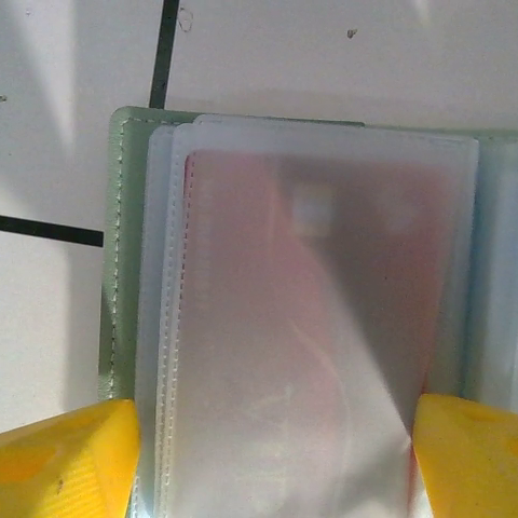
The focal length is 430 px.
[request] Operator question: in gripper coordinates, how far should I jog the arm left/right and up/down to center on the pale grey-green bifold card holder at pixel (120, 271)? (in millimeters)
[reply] Go 35 mm to the left and 28 mm up.
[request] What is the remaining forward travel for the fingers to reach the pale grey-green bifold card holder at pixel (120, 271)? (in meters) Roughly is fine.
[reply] 0.02 m.
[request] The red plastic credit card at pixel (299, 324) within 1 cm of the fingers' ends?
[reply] No
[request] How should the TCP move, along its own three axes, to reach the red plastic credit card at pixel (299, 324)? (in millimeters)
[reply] The TCP reaches the red plastic credit card at pixel (299, 324) after a tool-frame translation of 5 mm to the right, 21 mm up and 6 mm forward.
